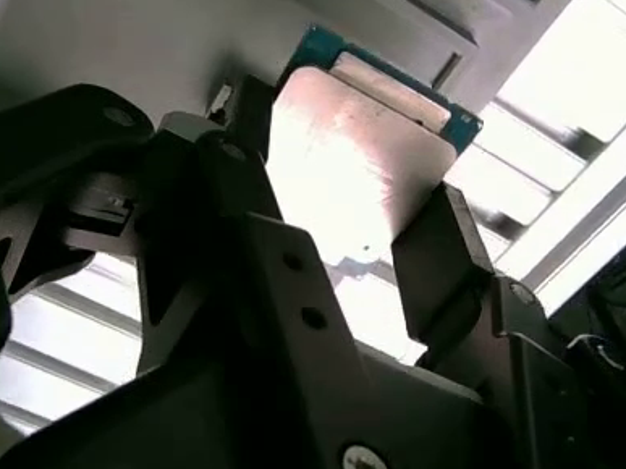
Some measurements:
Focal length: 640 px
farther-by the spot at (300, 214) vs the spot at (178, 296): 53 mm
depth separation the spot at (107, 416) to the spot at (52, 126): 30 mm
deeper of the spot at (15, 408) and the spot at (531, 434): the spot at (15, 408)
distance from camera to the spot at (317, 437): 65 mm
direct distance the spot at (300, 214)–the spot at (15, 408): 214 mm
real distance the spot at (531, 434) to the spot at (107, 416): 51 mm
